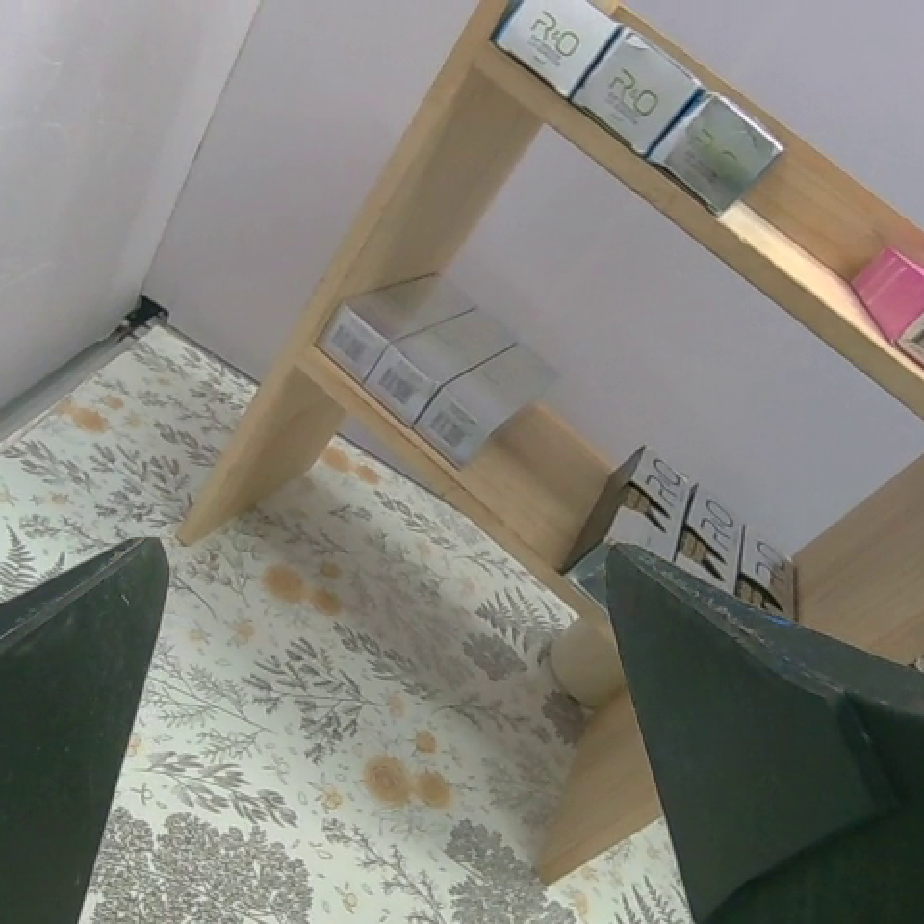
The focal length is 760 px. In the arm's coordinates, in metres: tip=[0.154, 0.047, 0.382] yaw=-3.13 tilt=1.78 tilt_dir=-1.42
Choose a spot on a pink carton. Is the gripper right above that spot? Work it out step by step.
Pink carton: pixel (917, 307)
Going straight down, the gripper lands: below the image
Gap right in the image ≈ 0.254 m
Gap up in the image ≈ 0.247 m
Image right, in the arm's axes = (cos(yaw), sin(yaw)) = (cos(-3.13), sin(-3.13)) = (-1.000, -0.012)
Image up, in the arm's axes = (-sin(yaw), cos(yaw)) = (0.012, -1.000)
Move = gap right · image right + gap up · image up = 0.254 · (-1.000, -0.012) + 0.247 · (0.012, -1.000) = (-0.251, -0.250) m
Goal = tip + move = (0.154, 0.047) + (-0.251, -0.250) = (-0.097, -0.203) m
Length of the move = √((-0.251)² + (-0.250)²) = 0.354 m
Lined up (within 0.02 m)? 0.354 ≥ 0.02, so no
